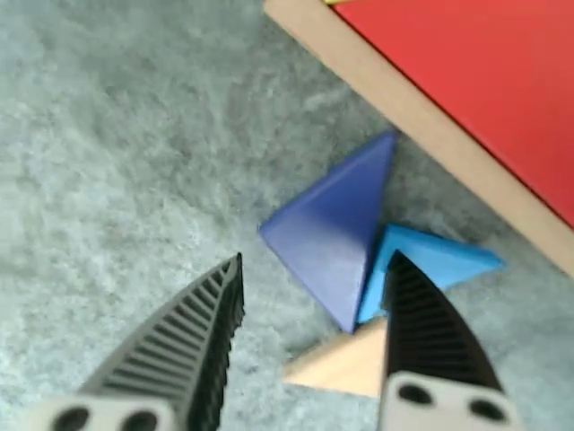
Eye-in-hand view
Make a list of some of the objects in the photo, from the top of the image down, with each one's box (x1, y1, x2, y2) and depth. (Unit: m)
1. red puzzle piece: [335, 0, 574, 227], 0.099 m
2. dark blue triangle block: [259, 131, 397, 332], 0.120 m
3. dark blue triangle block: [357, 224, 504, 323], 0.121 m
4. beige wooden triangle block: [283, 319, 387, 398], 0.138 m

